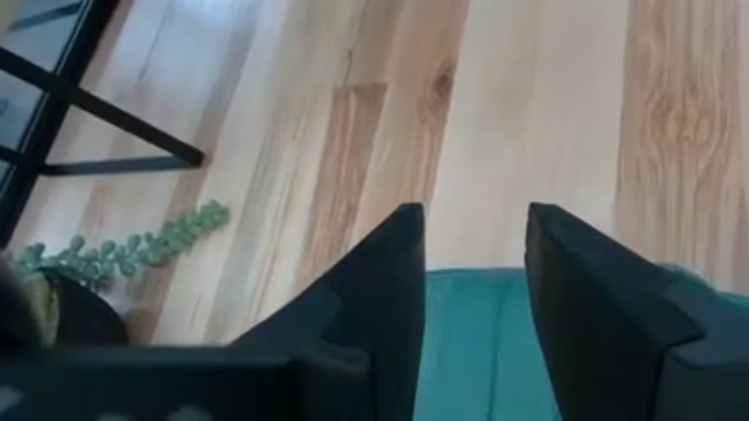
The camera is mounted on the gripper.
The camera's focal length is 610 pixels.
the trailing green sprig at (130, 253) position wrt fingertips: left 19.3cm, then down 14.6cm, then forward 22.7cm
